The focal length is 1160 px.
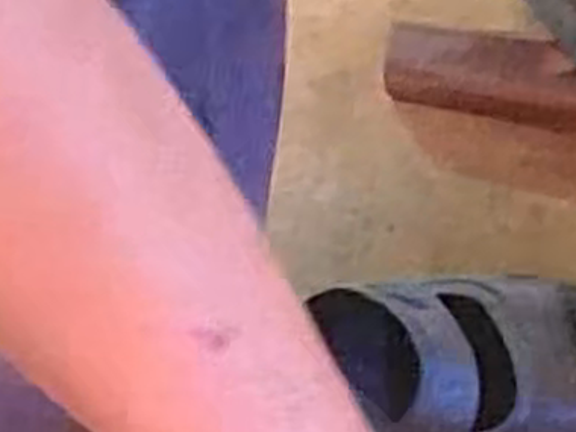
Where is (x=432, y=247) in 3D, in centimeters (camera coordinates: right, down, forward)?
(7.8, 1.7, 62.1)

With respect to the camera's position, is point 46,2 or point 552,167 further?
point 552,167

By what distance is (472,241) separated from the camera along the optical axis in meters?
0.621

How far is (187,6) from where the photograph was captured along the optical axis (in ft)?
1.085

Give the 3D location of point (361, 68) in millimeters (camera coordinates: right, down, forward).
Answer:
(43, -85, 668)

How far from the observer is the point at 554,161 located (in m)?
0.635

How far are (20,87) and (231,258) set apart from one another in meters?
0.063

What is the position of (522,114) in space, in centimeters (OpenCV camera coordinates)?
(13.2, -5.8, 64.5)

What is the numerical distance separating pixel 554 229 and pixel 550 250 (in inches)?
0.51

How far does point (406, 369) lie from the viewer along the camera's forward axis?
0.516 metres

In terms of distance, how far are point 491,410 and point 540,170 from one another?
17.0 centimetres

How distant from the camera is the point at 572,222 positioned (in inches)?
24.36

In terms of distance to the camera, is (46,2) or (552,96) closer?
(46,2)

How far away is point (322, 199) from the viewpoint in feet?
2.074

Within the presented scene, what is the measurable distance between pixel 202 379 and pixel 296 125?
409 mm

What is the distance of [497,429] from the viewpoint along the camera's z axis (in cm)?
51.3

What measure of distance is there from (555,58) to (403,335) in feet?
0.642

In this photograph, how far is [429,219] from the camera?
627 millimetres

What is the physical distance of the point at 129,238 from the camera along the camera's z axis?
0.250 meters

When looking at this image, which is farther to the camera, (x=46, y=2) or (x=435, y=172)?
(x=435, y=172)

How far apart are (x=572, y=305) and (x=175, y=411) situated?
1.121ft
